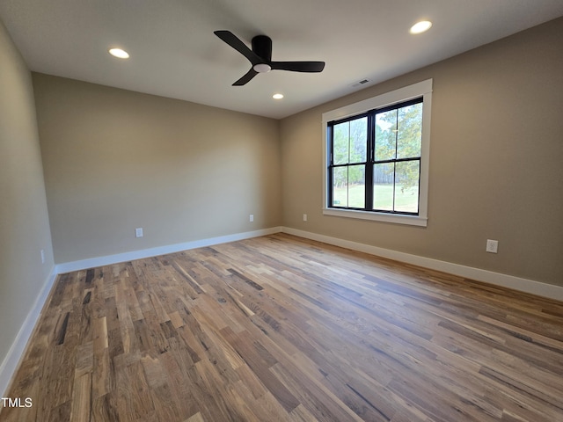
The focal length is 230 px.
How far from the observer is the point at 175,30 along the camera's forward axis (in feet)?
6.75

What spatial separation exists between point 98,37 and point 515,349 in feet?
13.5

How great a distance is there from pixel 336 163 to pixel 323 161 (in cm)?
24

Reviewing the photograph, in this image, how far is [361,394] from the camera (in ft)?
4.00

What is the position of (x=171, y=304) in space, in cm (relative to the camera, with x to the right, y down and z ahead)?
(-102, 87, 216)

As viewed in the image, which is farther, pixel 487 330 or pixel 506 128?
pixel 506 128

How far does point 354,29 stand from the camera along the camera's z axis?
2092mm

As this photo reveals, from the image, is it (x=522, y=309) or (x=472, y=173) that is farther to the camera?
(x=472, y=173)

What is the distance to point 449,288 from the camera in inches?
93.0

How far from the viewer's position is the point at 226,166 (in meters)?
4.37

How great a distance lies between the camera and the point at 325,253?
3.62 meters

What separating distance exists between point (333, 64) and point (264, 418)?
126 inches

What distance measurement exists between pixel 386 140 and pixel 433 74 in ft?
2.89

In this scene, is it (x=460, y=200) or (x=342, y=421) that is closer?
(x=342, y=421)

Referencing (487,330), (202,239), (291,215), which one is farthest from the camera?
(291,215)

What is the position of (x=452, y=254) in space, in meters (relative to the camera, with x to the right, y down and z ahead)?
(2.01, 0.51, 2.74)

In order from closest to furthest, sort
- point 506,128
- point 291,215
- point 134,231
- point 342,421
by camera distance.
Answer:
point 342,421 < point 506,128 < point 134,231 < point 291,215

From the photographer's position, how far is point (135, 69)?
108 inches

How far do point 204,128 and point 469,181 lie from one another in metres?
3.87

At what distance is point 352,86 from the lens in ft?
11.0

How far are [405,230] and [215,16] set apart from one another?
10.3 feet

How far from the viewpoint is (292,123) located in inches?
187

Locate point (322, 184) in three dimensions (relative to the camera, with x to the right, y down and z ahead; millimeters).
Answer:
(748, -491, 4258)
